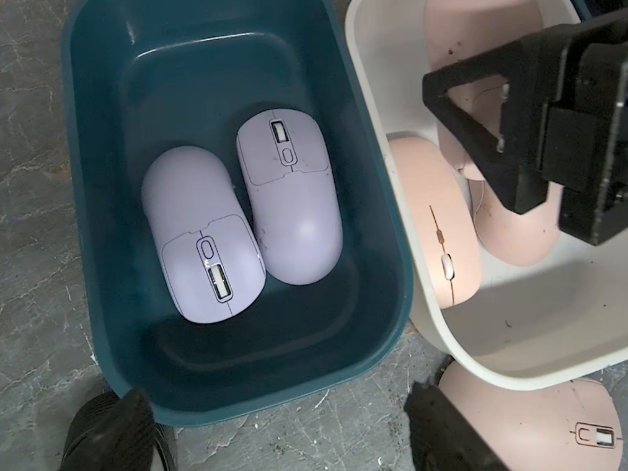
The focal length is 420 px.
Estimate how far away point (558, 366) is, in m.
0.219
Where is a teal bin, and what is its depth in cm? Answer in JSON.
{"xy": [194, 42], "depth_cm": 31.4}
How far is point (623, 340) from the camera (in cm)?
23.0
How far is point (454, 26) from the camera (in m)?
0.196
